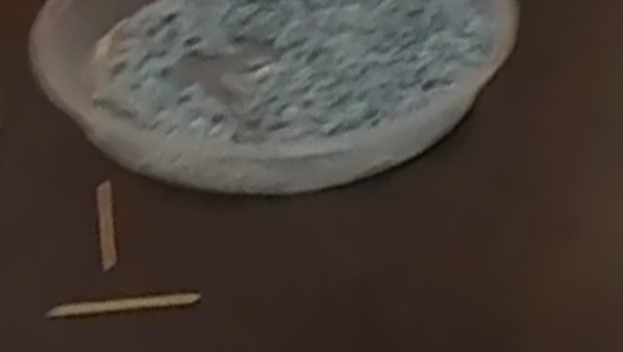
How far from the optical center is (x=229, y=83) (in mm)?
530

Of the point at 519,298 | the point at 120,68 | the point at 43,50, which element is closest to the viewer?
the point at 519,298

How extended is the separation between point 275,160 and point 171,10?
0.516 feet

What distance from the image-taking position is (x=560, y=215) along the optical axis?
0.452m

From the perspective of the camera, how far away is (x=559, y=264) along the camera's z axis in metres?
0.449

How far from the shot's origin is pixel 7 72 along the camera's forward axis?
0.507 metres

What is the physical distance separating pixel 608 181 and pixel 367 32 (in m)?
0.154

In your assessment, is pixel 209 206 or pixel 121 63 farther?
pixel 121 63

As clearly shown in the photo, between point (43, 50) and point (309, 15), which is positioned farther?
point (309, 15)

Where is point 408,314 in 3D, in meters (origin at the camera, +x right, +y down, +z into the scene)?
(0.042, 0.060, 0.450)

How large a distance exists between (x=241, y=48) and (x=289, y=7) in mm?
42

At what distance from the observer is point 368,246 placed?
0.454 m

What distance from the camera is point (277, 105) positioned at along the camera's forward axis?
50.8 cm

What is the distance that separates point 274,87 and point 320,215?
0.295 ft

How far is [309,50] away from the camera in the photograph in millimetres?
538

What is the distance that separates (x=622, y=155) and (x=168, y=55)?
24.1cm

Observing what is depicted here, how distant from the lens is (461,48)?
0.519 m

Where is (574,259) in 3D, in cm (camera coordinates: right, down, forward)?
(11.2, 3.6, 44.9)

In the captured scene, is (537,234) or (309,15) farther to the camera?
(309,15)

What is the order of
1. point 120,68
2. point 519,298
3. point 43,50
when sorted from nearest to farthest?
point 519,298, point 43,50, point 120,68

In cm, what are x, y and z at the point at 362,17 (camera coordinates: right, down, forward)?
(2.7, -8.4, 55.3)

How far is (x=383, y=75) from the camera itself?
1.682 ft

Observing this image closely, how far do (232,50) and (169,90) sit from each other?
5.1cm
